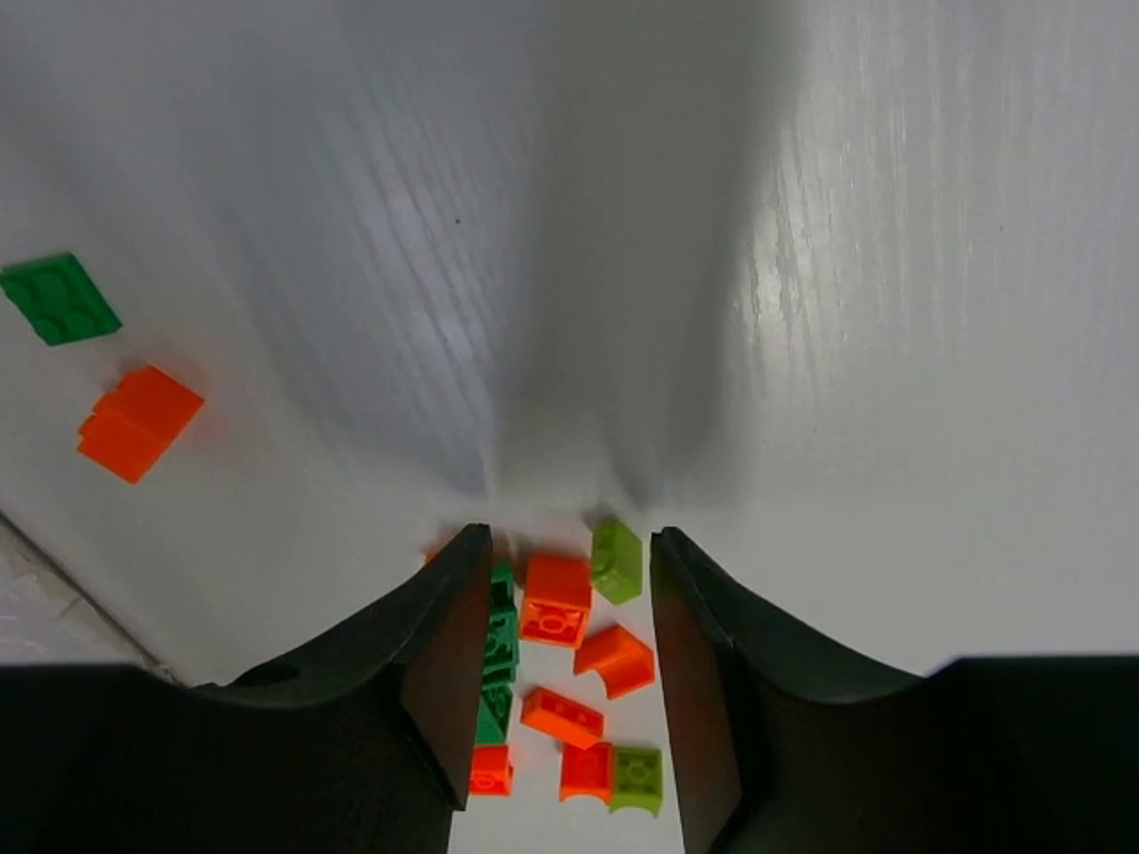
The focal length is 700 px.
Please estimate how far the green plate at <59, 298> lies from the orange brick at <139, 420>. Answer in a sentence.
A string stretched from the green plate at <59, 298> to the orange brick at <139, 420> would measure 27 mm.
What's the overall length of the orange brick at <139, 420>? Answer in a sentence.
Judging from the image, the orange brick at <139, 420> is about 22 mm long.
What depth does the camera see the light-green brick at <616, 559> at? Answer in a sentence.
Looking through the camera, the light-green brick at <616, 559> is about 155 mm away.
